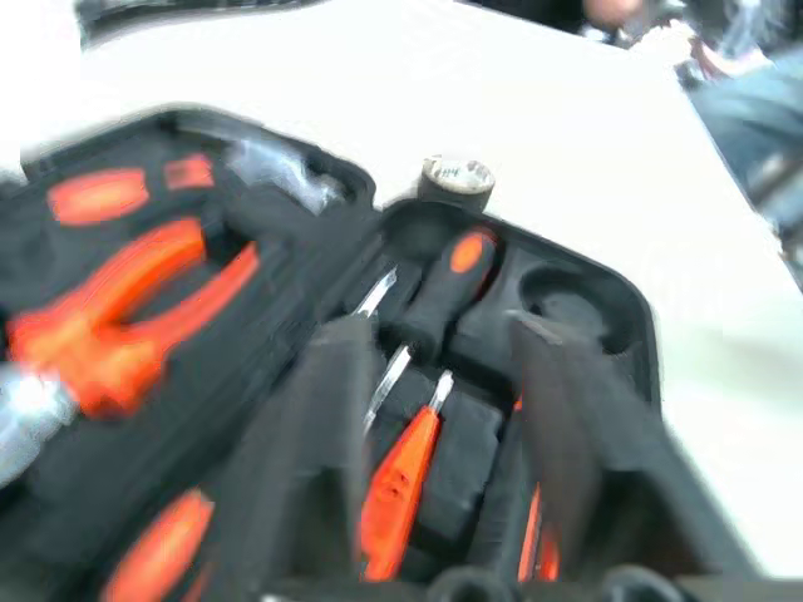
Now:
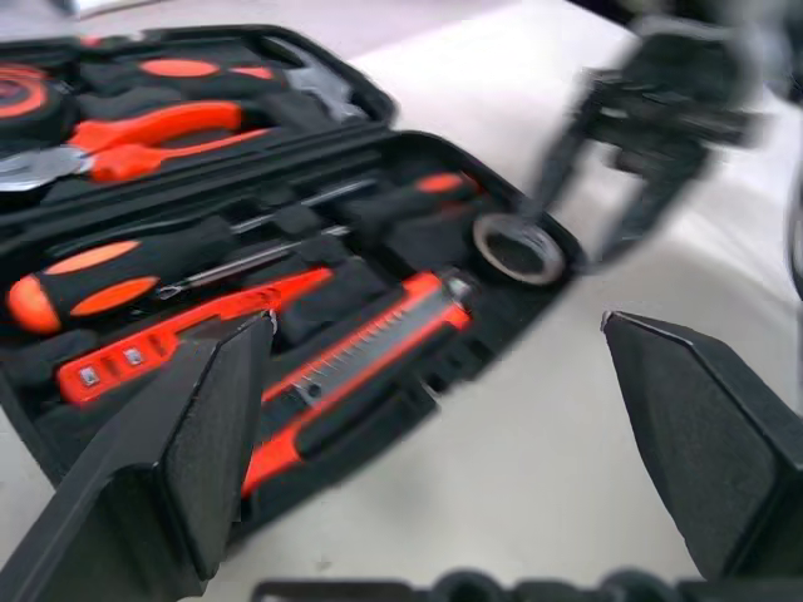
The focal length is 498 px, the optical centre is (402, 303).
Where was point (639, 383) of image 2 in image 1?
on the gripper
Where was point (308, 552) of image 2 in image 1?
out of view
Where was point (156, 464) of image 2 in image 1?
on the gripper
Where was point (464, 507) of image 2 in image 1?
out of view
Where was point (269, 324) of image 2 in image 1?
on the gripper
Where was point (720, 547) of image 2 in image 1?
on the gripper
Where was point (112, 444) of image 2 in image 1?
on the gripper
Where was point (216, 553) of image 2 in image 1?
on the gripper
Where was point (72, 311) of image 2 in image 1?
out of view
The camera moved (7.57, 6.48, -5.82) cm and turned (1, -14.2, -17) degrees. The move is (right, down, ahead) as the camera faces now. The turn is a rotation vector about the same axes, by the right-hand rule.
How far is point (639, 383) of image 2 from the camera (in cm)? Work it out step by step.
In image 1: it moves with the camera, so can't triangulate
Estimated depth ~ 9.1 cm
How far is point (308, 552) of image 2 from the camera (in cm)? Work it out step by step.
In image 1: out of view, so can't triangulate
Estimated depth ~ 15.0 cm
